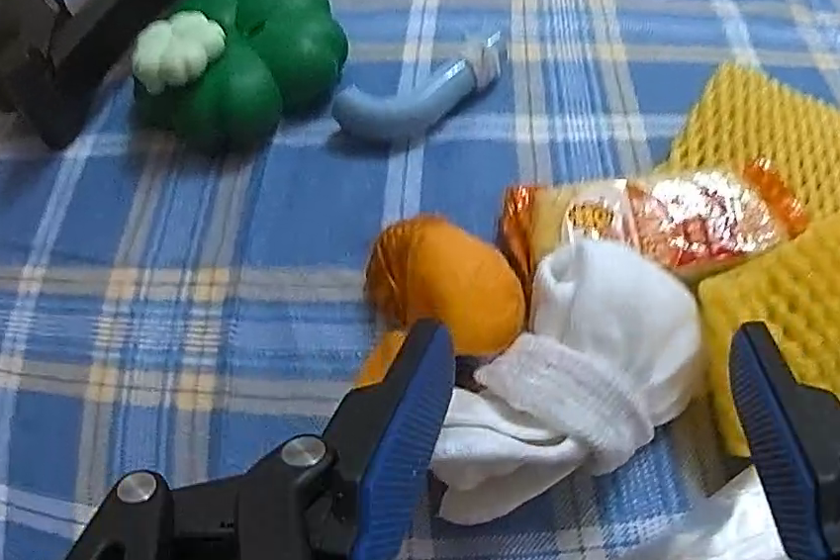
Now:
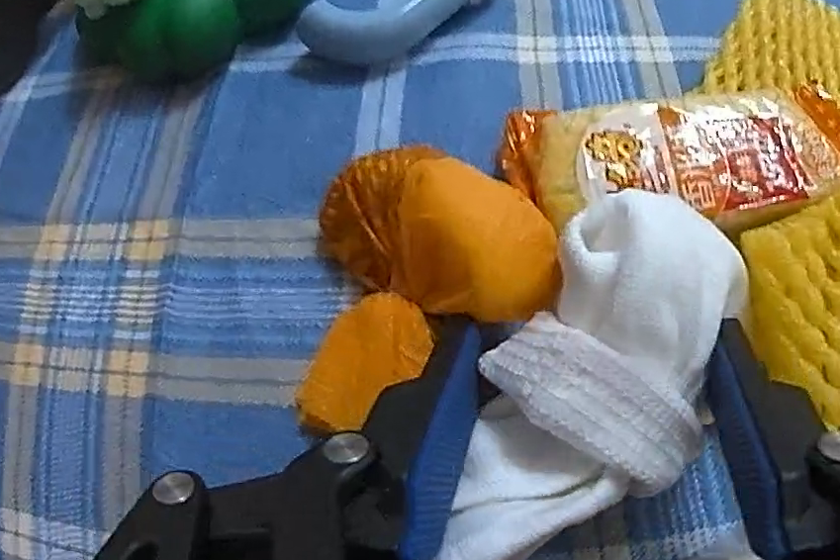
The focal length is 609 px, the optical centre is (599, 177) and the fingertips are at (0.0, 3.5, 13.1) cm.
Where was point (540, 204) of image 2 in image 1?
[531, 263]
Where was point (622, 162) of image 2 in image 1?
[597, 229]
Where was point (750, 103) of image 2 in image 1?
[703, 178]
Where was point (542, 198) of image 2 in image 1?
[533, 258]
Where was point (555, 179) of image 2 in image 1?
[544, 243]
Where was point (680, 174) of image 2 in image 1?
[642, 239]
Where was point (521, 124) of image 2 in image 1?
[518, 196]
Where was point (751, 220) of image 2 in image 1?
[699, 273]
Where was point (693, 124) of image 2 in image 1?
[654, 196]
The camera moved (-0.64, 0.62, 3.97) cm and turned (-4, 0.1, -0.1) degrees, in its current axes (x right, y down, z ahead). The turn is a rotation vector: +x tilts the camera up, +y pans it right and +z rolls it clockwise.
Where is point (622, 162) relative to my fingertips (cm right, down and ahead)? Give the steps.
Same point in image 1: (597, 229)
Lens distortion: small
Corrected for the turn = (597, 229) rotated by (4, -0.1, 0.1) degrees = (596, 186)
Disparity in x = 596 − 622 = -26 px
Pixels from centre = 596 − 599 = -3 px
Depth = (focal length × move right − pixels from centre × move ahead) / disparity = (609 × (-0.64) − (-3) × 3.97) / (-26) = (-389.76 − (-11.91)) / (-26) = -377.85 / (-26) = 14.5 cm
Right of the camera = (x − centre x) × depth / focal length = (622 − 599) × 14.5 / 609 = 0.5 cm
Down from the camera = (y − centre y) × depth / focal length = (162 − 177) × 14.5 / 609 = -0.4 cm
Offset = (right, down, depth) − fingertips = (0.5, -0.4, 14.5) − (0.0, 3.5, 13.1) = (0.5, -3.9, 1.4) cm
If I closed now, would that point be between the fingertips? no
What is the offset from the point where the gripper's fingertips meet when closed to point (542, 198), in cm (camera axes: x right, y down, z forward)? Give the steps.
Same point in image 1: (533, 258)
Lens distortion: small
Corrected for the turn = (533, 258) rotated by (4, -0.1, 0.1) degrees = (532, 215)
Disparity in y = 215 − 198 = 17 px
Pixels from centre = 215 − 177 = 38 px
Depth = (focal length × move down − pixels from centre × move ahead) / disparity = (609 × 0.62 − 38 × 3.97) / 17 = (377.58 − 150.86) / 17 = 226.72 / 17 = 13.3 cm
Right of the camera = (x − centre x) × depth / focal length = (542 − 599) × 13.3 / 609 = -1.2 cm
Down from the camera = (y − centre y) × depth / focal length = (198 − 177) × 13.3 / 609 = 0.5 cm
Offset = (right, down, depth) − fingertips = (-1.2, 0.5, 13.3) − (0.0, 3.5, 13.1) = (-1.2, -3.0, 0.2) cm
If I closed now, would that point be between the fingertips? no
